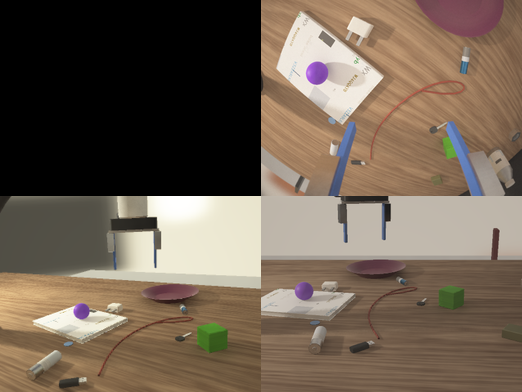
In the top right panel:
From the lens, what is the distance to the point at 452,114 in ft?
0.92

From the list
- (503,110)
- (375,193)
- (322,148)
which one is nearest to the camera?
(503,110)

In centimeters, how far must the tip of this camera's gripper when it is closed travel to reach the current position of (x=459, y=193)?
63.4

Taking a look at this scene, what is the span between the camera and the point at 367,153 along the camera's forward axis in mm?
349

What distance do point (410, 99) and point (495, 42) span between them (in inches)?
8.75

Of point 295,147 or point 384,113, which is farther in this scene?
point 295,147

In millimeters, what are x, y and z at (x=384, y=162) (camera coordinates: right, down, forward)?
(-20, 188, 363)

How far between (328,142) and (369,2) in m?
0.36

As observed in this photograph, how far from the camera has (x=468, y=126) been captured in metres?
0.29

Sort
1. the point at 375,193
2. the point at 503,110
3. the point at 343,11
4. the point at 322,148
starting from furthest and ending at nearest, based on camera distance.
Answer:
the point at 375,193
the point at 322,148
the point at 503,110
the point at 343,11

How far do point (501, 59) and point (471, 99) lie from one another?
11.7 cm

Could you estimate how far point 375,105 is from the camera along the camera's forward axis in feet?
0.91

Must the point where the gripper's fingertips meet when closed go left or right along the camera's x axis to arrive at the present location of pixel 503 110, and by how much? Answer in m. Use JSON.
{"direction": "right", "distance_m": 0.284}

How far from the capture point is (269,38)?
0.696 ft

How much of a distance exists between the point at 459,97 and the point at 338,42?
0.26 metres

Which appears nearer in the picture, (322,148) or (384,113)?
(384,113)

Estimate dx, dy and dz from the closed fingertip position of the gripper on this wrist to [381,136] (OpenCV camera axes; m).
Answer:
(-0.034, 0.064, 0.187)

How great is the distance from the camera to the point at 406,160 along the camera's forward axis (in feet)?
1.16

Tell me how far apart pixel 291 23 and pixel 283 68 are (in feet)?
0.34

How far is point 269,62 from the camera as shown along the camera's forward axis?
239 millimetres

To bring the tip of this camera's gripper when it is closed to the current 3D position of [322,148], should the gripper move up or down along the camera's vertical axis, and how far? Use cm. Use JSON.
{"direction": "down", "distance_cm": 12.6}

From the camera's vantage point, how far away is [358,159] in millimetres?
363

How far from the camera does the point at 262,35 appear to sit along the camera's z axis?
207 millimetres

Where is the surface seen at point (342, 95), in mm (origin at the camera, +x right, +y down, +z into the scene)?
(-99, -6, 259)

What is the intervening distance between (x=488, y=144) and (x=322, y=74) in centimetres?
46.9

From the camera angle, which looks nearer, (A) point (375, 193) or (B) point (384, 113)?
(B) point (384, 113)

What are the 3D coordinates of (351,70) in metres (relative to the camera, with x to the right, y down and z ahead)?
(-0.073, -0.050, 0.236)
